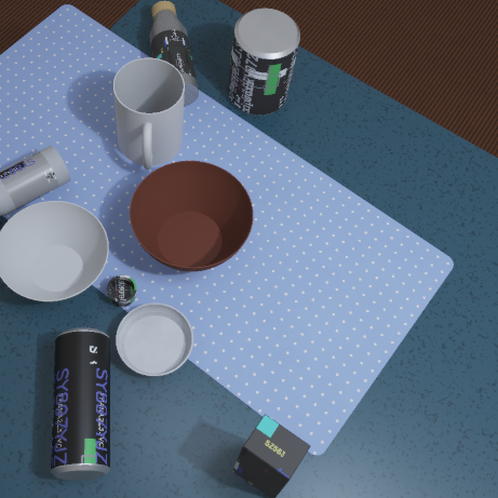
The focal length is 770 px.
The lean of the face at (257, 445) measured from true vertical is 90°.
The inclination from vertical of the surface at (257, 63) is 0°.
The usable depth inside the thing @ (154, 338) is 16 millimeters.
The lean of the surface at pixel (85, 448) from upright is 75°.
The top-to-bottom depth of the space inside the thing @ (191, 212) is 60 millimeters.
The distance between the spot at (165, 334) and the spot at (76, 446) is 154 millimeters.
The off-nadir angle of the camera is 28°.
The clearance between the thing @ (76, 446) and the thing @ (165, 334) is 6 millimeters.
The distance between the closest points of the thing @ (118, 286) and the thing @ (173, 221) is 32 millimeters.
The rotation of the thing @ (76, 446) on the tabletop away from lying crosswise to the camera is 85°.
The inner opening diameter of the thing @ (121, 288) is 26 millimeters.
